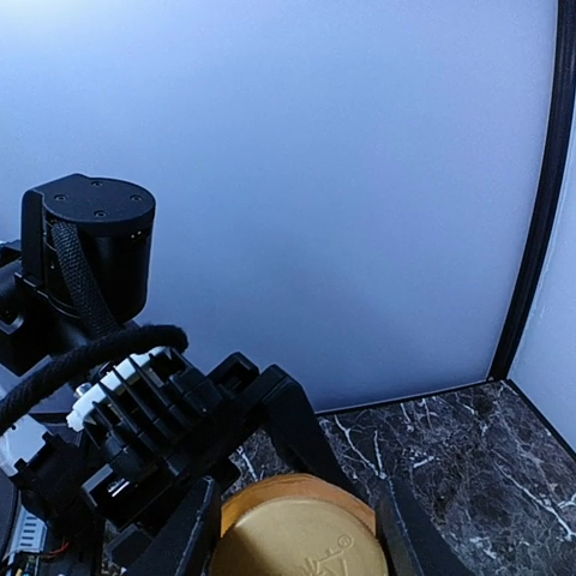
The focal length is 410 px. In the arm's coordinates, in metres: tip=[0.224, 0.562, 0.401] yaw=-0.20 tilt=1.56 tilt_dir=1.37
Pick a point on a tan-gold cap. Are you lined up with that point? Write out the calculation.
Tan-gold cap: pixel (287, 537)
Going straight down, the gripper lands at: (299, 497)
Offset right in the picture ≈ -0.003 m
Offset up in the picture ≈ -0.016 m
Picture right, in the arm's axes = (cos(yaw), sin(yaw)) = (cos(-0.20), sin(-0.20)) = (0.980, -0.199)
Picture up, in the arm's axes = (-sin(yaw), cos(yaw)) = (0.199, 0.980)
Move = offset right × picture right + offset up × picture up = -0.003 × (0.980, -0.199) + (-0.016) × (0.199, 0.980) = (-0.006, -0.015) m
Target = tip + move = (0.224, 0.562) + (-0.006, -0.015) = (0.218, 0.547) m
Length of the move = √((-0.006)² + (-0.015)²) = 0.016 m
Lined up (within 0.02 m)? 0.016 < 0.02, so yes
